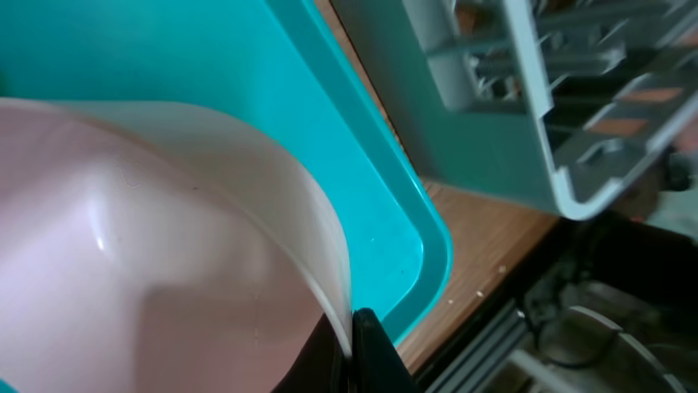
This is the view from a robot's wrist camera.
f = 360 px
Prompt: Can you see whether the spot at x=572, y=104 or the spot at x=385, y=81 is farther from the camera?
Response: The spot at x=572, y=104.

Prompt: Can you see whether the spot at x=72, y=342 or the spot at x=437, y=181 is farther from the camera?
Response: The spot at x=437, y=181.

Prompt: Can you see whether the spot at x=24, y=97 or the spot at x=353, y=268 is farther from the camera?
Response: The spot at x=353, y=268.

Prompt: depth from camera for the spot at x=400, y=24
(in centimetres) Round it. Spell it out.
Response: Seventeen centimetres.

